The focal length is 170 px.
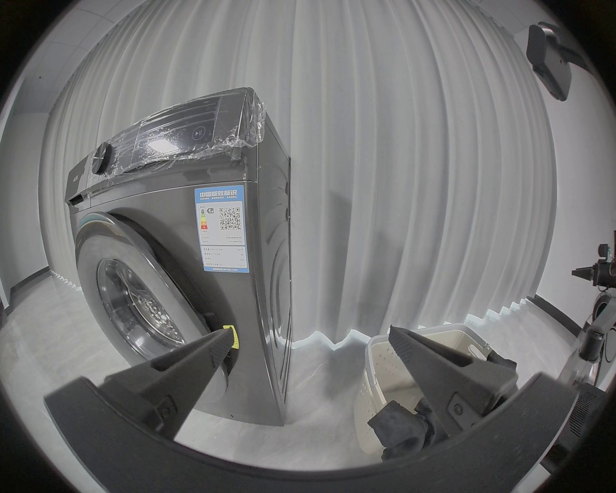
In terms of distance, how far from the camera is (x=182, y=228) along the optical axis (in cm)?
19.1

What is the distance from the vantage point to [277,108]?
1.720 feet

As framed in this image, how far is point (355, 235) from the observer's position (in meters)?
0.617

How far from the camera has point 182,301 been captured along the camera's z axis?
17.9cm

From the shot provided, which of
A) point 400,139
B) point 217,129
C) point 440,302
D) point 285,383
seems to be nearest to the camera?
point 217,129

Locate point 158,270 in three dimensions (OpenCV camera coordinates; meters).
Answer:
(-0.187, 0.030, 0.165)

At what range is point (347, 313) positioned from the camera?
0.742 metres

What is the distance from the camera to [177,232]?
192 mm

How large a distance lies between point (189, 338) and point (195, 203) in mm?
204

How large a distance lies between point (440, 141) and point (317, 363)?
43.31 inches

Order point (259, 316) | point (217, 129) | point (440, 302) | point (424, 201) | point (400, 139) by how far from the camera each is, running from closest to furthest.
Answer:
point (217, 129)
point (259, 316)
point (400, 139)
point (424, 201)
point (440, 302)

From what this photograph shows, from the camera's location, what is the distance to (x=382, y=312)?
71.5 centimetres

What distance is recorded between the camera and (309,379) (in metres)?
0.585

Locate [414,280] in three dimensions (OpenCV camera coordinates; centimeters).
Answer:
(49.7, 16.1, 69.3)

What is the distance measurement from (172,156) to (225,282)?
0.178 m

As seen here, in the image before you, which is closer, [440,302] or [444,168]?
[444,168]

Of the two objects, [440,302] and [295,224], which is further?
[440,302]

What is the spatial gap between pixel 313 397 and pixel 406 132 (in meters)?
1.057

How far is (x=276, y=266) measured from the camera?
351 mm

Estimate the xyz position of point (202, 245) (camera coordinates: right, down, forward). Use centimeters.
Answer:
(-13.7, -0.1, 19.8)

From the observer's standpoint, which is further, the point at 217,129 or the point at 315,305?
the point at 315,305

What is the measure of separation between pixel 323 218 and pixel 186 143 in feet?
1.805

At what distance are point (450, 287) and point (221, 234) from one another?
995 millimetres
